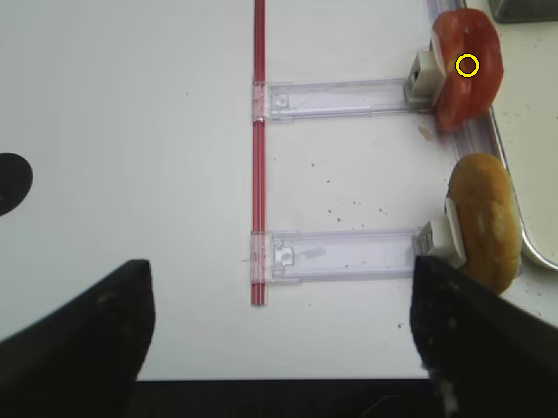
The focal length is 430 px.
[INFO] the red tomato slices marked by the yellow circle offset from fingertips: right by 14 cm, up by 4 cm and forward by 22 cm
